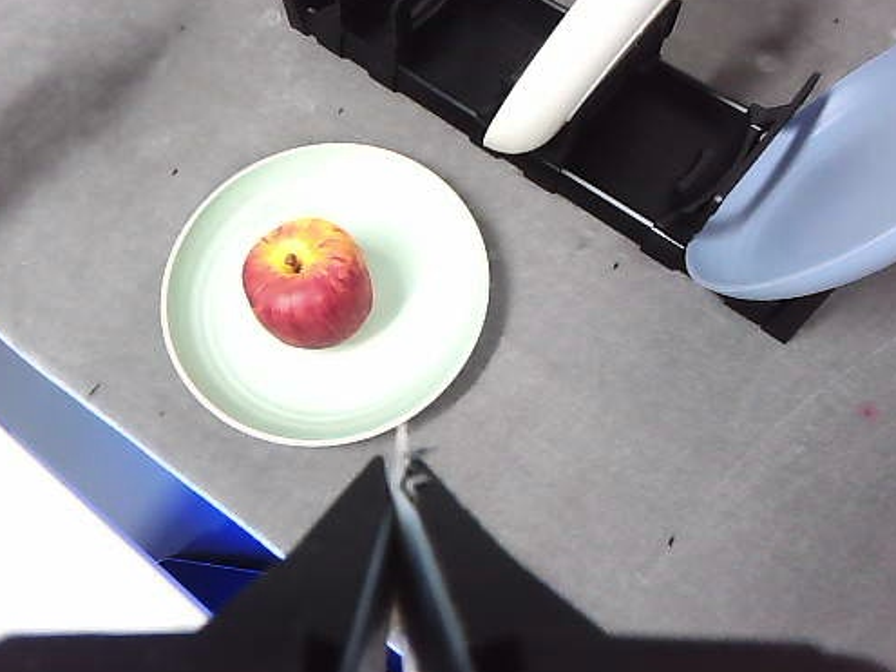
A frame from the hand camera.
- If a marble started at the apple and rolled straight toward the right edge of the photo, would it cross the photo's centre line?
a. yes
b. no
- a. yes
- If the apple rested centered on top of the green plate near (344, 393), would it hide the green plate near (344, 393) from a camera looking straight down?
a. no
b. yes
- a. no
- If only a small patch of counter is free, is the apple the worse one to put there rather than the green plate near (344, 393)?
a. yes
b. no
- b. no
- To slide the apple away from the centre of the photo, which side of it should I push, left or right?
a. left
b. right
- b. right
